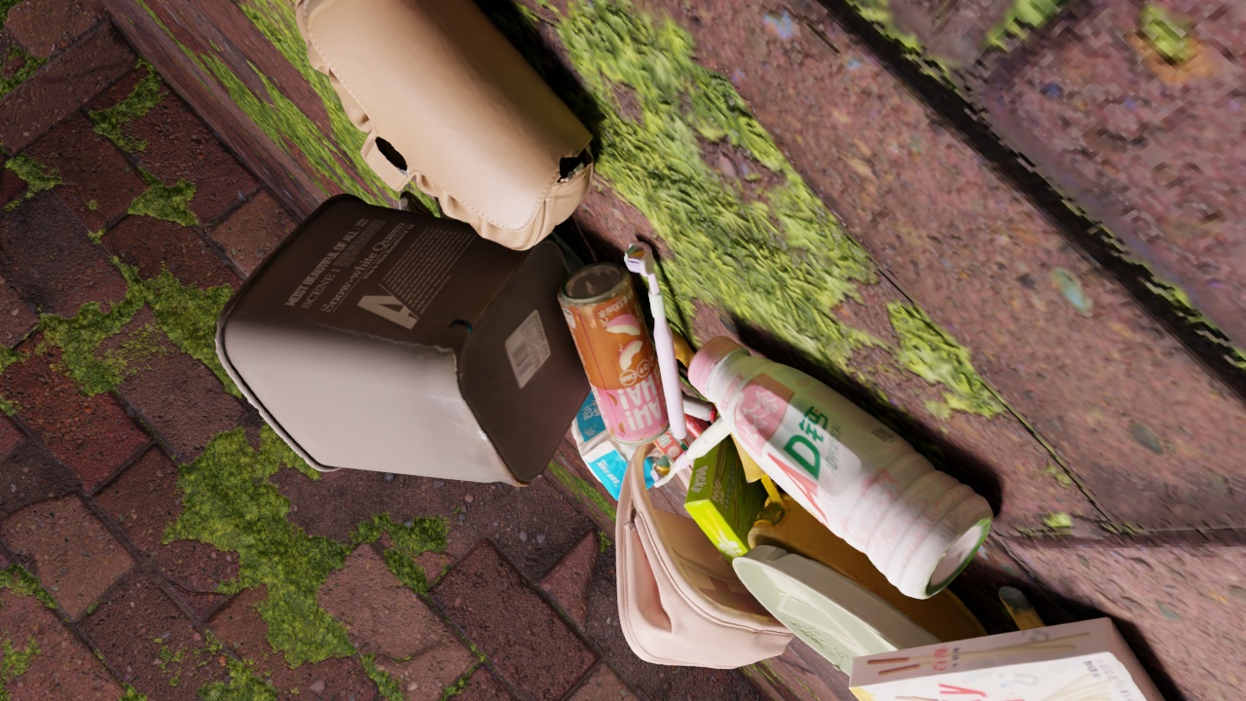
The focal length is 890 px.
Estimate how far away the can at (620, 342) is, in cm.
70.3
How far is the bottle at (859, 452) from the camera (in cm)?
53.0
